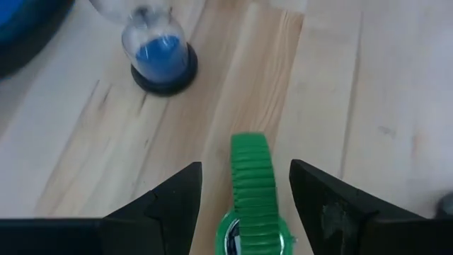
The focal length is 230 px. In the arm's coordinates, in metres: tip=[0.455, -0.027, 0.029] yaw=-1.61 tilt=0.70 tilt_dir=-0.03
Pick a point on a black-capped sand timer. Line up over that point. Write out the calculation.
Black-capped sand timer: pixel (159, 52)
Going straight down, the gripper lands at: (249, 169)
Offset right in the picture ≈ -0.051 m
Offset up in the picture ≈ 0.070 m
Picture right, in the arm's axes = (cos(yaw), sin(yaw)) = (cos(-1.61), sin(-1.61)) = (-0.039, -0.999)
Picture up, in the arm's axes = (-sin(yaw), cos(yaw)) = (0.999, -0.039)
Move = offset right · picture right + offset up · picture up = -0.051 · (-0.039, -0.999) + 0.070 · (0.999, -0.039) = (0.072, 0.048) m
New position = tip + move = (0.455, -0.027) + (0.072, 0.048) = (0.527, 0.021) m
Length of the move = √(0.072² + 0.048²) = 0.087 m
Lined up before moving (within 0.02 m)? 0.087 ≥ 0.02, so no
